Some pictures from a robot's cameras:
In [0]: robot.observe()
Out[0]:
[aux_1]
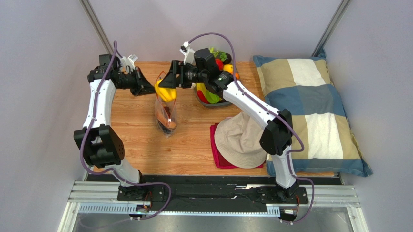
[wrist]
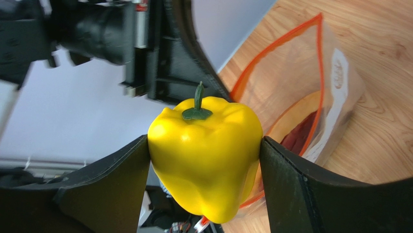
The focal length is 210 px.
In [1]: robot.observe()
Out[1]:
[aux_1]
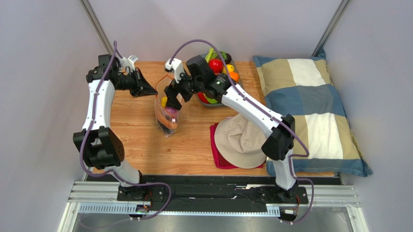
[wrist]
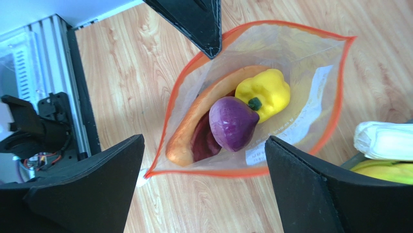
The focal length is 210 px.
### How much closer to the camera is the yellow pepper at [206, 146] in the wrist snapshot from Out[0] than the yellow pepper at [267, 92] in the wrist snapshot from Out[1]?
17.6 cm

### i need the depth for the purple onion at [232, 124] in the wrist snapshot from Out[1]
26.3 cm

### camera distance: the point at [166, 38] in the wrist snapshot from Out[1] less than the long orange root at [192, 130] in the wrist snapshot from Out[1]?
No

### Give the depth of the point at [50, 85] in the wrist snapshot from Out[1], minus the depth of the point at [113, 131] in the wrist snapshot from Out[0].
-21.7 cm

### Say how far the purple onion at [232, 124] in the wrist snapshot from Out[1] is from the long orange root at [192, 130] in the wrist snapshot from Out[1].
6.6 cm

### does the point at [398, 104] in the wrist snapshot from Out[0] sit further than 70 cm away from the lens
No

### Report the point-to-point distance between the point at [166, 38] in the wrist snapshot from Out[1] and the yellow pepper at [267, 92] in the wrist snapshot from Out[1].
27.7 cm

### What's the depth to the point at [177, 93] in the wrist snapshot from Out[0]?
21.3 cm

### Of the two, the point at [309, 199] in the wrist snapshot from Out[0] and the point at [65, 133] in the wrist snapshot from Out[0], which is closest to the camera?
The point at [309, 199] in the wrist snapshot from Out[0]

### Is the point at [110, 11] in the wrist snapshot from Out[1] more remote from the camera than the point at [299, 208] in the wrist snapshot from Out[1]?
Yes

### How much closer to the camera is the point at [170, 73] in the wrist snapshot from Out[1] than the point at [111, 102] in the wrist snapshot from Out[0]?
17.0 cm

